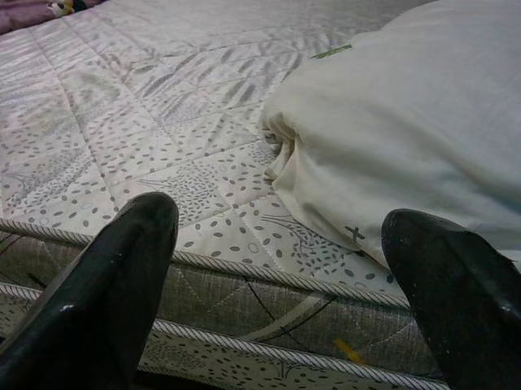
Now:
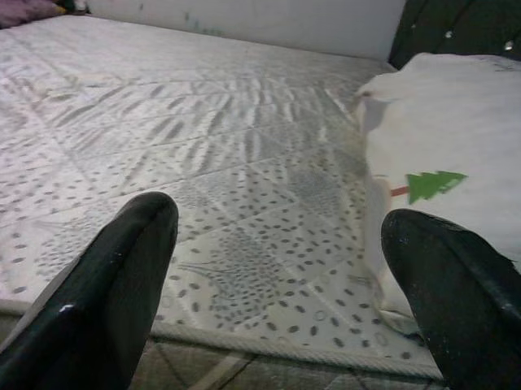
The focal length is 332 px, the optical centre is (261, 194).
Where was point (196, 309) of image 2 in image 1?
[280, 255]
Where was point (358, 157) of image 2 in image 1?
hidden
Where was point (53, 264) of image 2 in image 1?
hidden
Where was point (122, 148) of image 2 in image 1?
[201, 112]
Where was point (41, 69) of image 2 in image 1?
[123, 43]
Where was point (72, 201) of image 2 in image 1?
[165, 161]
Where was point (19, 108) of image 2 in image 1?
[111, 82]
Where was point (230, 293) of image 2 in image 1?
[310, 243]
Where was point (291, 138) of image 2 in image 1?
hidden
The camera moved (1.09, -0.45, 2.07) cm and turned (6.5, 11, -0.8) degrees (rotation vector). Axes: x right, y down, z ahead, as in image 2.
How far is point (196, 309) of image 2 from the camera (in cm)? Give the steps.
Same point in image 1: (280, 255)
Lens distortion: small
Corrected for the turn = (280, 255) rotated by (-6.5, -11, 0.8) degrees = (214, 296)
Parallax in x = 214 − 196 = 18 px
Pixels from centre = 214 − 261 = -47 px
Depth = (focal length × move right − pixels from centre × move ahead) ÷ parallax = (332 × 1.09 − (-47) × 2.07) ÷ 18 = (361.88 − (-97.29)) ÷ 18 = 459.17 ÷ 18 = 25.5 cm
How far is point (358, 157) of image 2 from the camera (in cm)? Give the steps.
Same point in image 1: hidden, so can't triangulate
Estimated depth ≈ 55.4 cm
